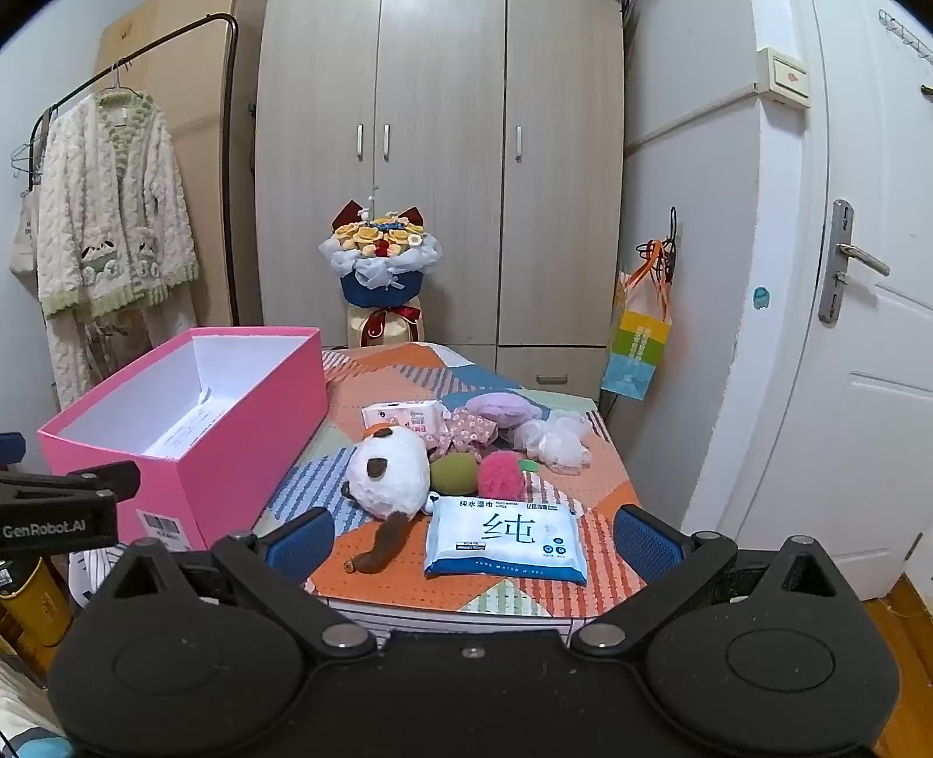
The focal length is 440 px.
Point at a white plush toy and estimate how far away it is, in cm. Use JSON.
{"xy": [386, 472], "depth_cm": 34.5}
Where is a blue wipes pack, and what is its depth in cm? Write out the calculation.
Position in the image: (500, 538)
Edges: (427, 535), (580, 544)
Size in the image = sqrt((580 - 427)^2 + (544 - 535)^2) = 153 px
True size ≈ 12.1 cm
Distance = focal length * true size / size in the image = 440 * 12.1 / 153 = 34.8 cm
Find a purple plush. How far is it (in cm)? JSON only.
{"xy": [507, 409], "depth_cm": 43.5}
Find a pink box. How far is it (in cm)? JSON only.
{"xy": [202, 464], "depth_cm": 26.7}
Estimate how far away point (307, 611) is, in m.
0.060
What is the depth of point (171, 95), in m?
0.896
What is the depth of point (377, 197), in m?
1.067
